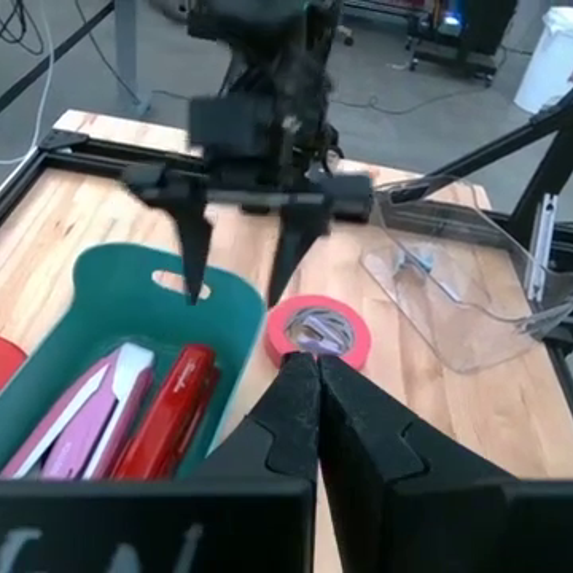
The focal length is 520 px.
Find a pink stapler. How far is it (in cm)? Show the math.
Pixel: (78, 435)
Endpoints: (59, 400), (120, 449)
Size in the image = √((120 − 59)² + (449 − 400)²) = 78 px
Actual size ≈ 7.1 cm
Distance from the camera = focal length × actual size ÷ size in the image = 520 × 7.1 ÷ 78 = 47.3 cm
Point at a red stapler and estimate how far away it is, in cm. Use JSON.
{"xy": [156, 448], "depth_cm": 42.1}
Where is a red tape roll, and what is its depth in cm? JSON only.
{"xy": [301, 304], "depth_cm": 61.4}
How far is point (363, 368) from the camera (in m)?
0.589
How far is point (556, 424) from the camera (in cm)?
57.6
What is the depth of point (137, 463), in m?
0.413
